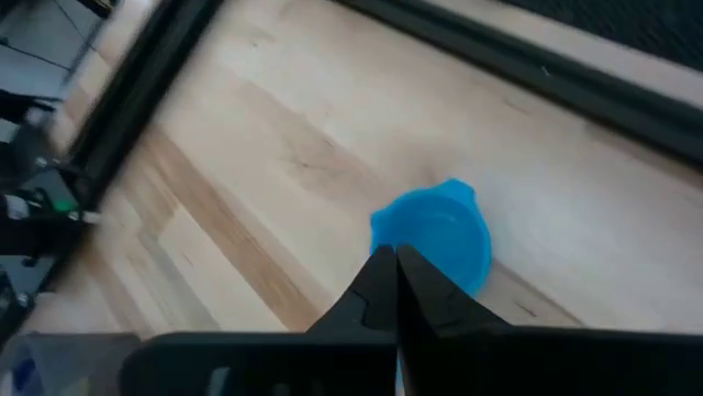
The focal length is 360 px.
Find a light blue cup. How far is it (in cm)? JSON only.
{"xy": [431, 220], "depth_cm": 21.7}
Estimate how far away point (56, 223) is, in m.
0.371
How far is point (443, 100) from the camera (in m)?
0.249
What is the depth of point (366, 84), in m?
0.279
